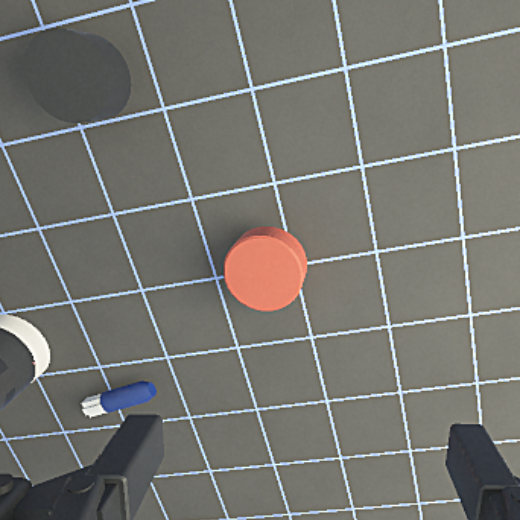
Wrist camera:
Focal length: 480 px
Query: Shift needed to aim at the cylinder at (x=76, y=75), excluding any forward motion, in cm? Answer in JSON. Count right and down as positive.
Result: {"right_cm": -11.1, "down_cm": -10.4}
Query: wrist camera: gripper needs up or down to point at pixel (x=466, y=201)? Answer in JSON.
Result: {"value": "up"}
Query: Is the robot's tool lined up with pixel (x=466, y=155), allowing 5 centimetres of error? Answer in JSON.
Result: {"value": false}
Query: Please estimate the fingertips' distance from the plug. Use cm. Answer in JSON.
Result: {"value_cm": 23.8}
Query: How far is the cylinder at (x=265, y=268) from the end effector fingertips, in cm? Answer in JSON.
Result: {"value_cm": 15.3}
Query: Checking alignment with pixel (x=421, y=145): does the arm go left or right? Answer in JSON.
Result: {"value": "right"}
